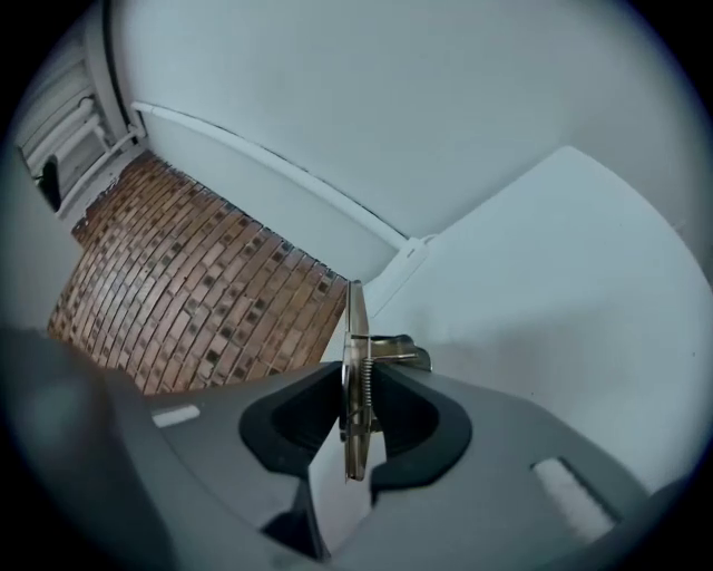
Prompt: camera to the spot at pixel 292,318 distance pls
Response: Around 64.9 centimetres.

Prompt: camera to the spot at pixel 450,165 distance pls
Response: Around 24.5 centimetres.

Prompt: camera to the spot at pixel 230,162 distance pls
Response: Around 42.3 centimetres.

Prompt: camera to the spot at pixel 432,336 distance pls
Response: Around 22.0 centimetres.

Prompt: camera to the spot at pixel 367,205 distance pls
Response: Around 40.2 centimetres.

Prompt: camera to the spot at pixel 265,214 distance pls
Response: Around 61.6 centimetres.

